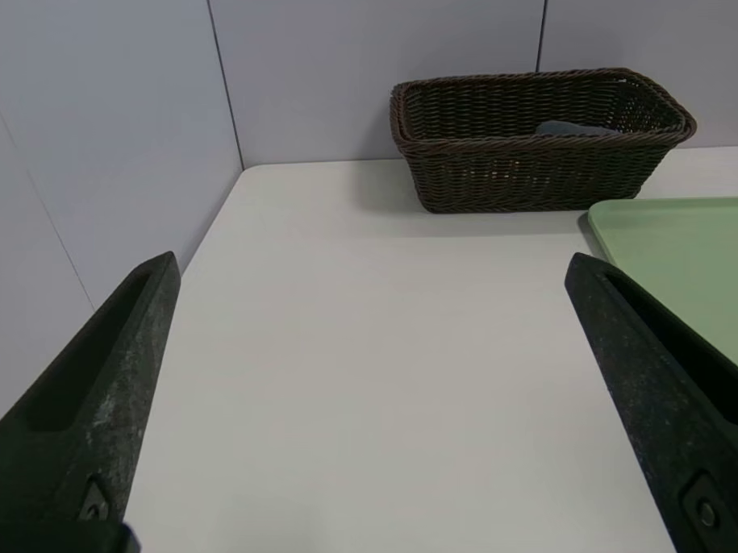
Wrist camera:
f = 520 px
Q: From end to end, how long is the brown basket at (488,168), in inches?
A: approximately 11.0 in
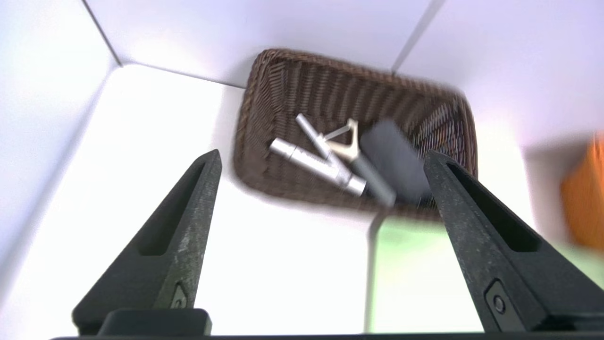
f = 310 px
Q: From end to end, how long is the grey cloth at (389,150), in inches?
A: approximately 5.4 in
